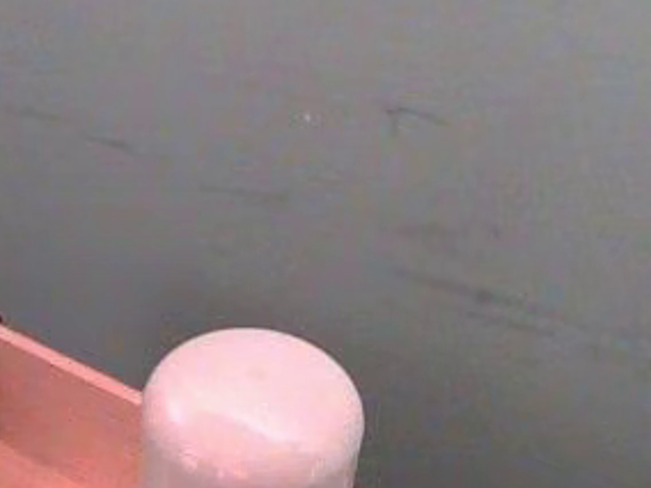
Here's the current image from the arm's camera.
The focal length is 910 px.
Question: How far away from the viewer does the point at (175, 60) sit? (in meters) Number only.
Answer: 0.350

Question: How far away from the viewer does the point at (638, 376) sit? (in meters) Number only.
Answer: 0.314

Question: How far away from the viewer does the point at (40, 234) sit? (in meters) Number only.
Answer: 0.425

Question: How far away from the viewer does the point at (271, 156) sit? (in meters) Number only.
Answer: 0.347

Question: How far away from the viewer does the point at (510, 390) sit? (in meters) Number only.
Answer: 0.339

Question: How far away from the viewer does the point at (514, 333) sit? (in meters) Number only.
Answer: 0.329

